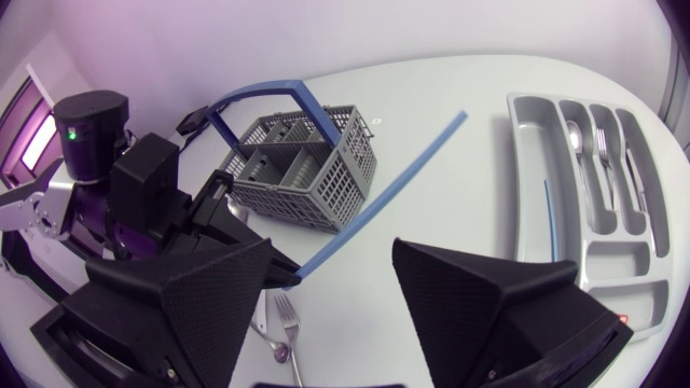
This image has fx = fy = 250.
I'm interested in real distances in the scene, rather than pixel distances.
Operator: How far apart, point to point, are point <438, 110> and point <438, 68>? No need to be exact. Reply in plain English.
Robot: Around 18 cm, point to point.
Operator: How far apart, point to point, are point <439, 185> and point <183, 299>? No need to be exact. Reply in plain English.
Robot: Around 34 cm, point to point.
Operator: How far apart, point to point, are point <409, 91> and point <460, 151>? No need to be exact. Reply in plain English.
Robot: Around 22 cm, point to point.
